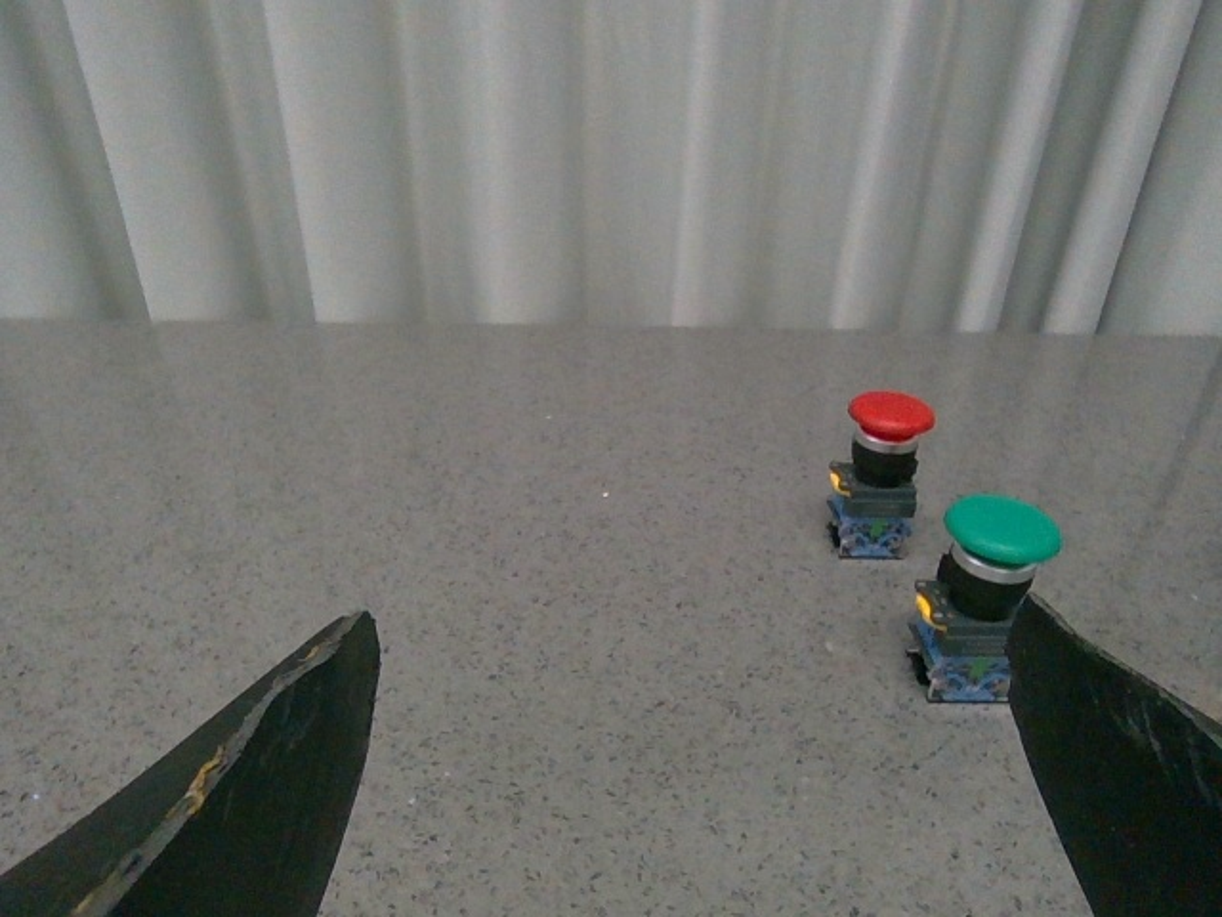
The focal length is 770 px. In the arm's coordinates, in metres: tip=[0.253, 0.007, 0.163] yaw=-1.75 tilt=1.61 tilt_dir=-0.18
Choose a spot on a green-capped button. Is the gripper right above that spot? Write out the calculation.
Green-capped button: pixel (978, 595)
Spot straight below the gripper: below the image
Error right in the image: about 0.125 m
Error up in the image: about 0.141 m
Image right, in the arm's axes = (cos(yaw), sin(yaw)) = (cos(-1.75), sin(-1.75)) = (-0.178, -0.984)
Image up, in the arm's axes = (-sin(yaw), cos(yaw)) = (0.984, -0.178)
Move = error right * image right + error up * image up = 0.125 * (-0.178, -0.984) + 0.141 * (0.984, -0.178) = (0.116, -0.148) m
Target = tip + move = (0.253, 0.007) + (0.116, -0.148) = (0.369, -0.141) m
Distance to move = sqrt(0.116^2 + (-0.148)^2) = 0.188 m
Lined up (within 0.02 m)? 0.188 >= 0.02, so no
